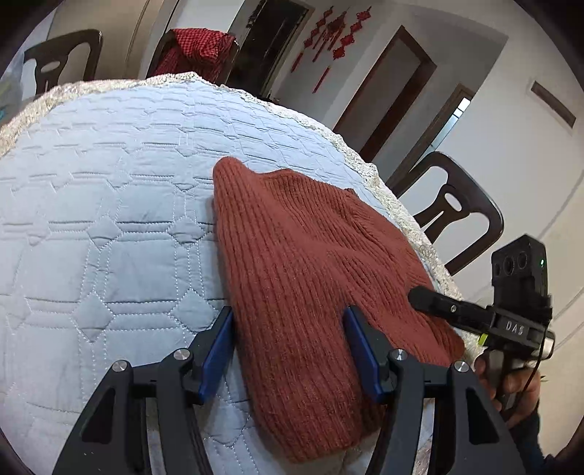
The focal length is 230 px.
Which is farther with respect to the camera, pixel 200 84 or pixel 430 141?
pixel 430 141

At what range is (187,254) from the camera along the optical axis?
13.3 cm

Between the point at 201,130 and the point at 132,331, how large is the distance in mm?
254

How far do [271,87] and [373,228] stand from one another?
3.567 metres

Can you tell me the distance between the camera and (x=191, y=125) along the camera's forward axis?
24.7cm

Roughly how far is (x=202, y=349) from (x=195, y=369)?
0.011 meters

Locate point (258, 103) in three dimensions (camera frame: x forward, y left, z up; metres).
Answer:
(0.429, 0.067, 0.338)

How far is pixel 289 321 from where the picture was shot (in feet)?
0.337

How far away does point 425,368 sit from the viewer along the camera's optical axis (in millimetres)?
69

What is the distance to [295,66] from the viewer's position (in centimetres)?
238.9

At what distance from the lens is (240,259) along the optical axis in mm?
121

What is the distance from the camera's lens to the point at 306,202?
18.3 cm

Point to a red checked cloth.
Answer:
(197, 48)

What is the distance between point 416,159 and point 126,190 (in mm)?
2981

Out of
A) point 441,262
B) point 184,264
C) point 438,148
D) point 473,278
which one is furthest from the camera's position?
point 438,148

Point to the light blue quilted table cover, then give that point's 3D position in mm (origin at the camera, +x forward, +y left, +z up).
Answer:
[110,190], at (132, 141, 49)

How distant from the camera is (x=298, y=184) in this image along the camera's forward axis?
0.192 meters

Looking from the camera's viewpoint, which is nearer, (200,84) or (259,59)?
(200,84)

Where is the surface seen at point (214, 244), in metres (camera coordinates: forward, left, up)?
(0.148, 0.050, 0.005)

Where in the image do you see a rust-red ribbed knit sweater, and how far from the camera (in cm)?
(299, 256), 12.6 cm
